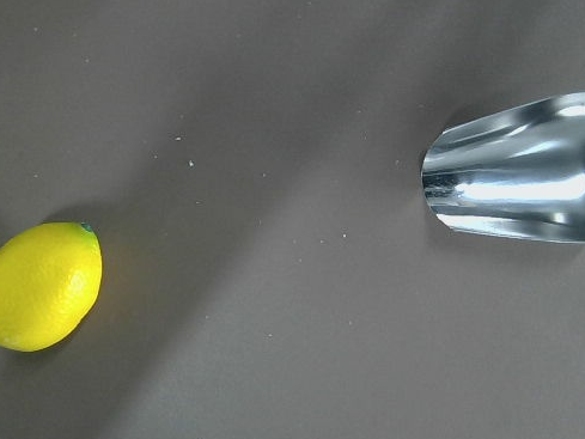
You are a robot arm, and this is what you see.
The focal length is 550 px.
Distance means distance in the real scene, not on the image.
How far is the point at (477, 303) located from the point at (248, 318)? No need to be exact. About 0.16 meters
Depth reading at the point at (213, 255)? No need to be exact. About 0.39 meters
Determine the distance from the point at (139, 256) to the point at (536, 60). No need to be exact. About 0.31 meters
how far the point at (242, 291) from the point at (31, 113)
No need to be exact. About 0.19 meters
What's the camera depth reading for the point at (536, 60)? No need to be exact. About 0.38 meters
